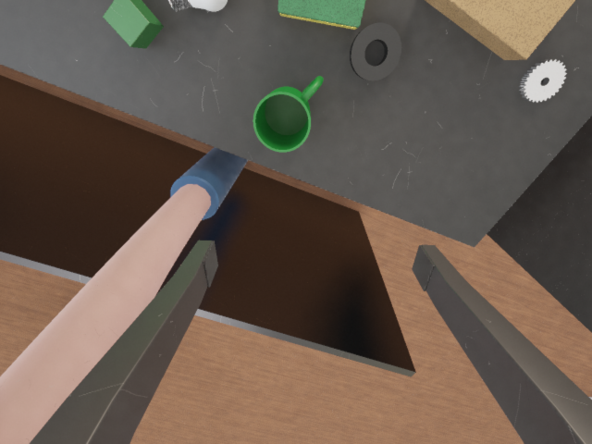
[INFO] camera-nearest of the surface at (505, 140) and the cube seen at (133, 22): cube seen at (133, 22)
[INFO] camera-nearest of the surface at (362, 60) and the surface at (444, 233): surface at (362, 60)
[INFO] camera-nearest of the surface at (522, 269) and the mug seen at (285, 117): mug seen at (285, 117)
